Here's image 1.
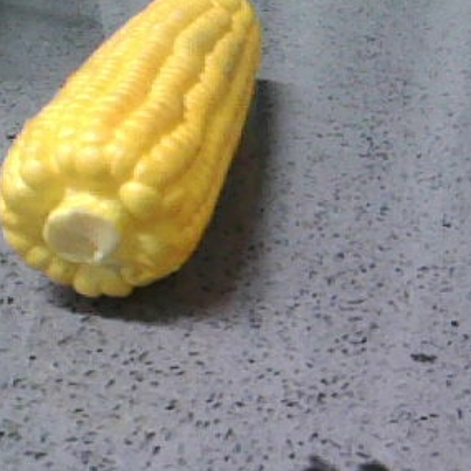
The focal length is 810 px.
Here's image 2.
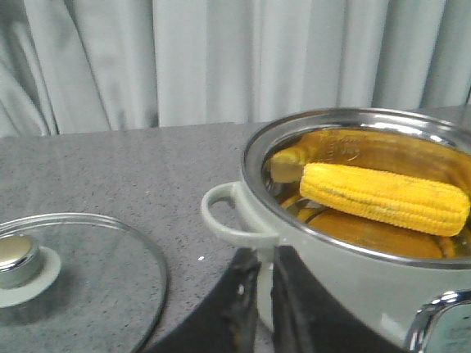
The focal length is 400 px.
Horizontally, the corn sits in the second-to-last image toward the left.
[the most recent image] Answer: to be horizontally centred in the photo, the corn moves left.
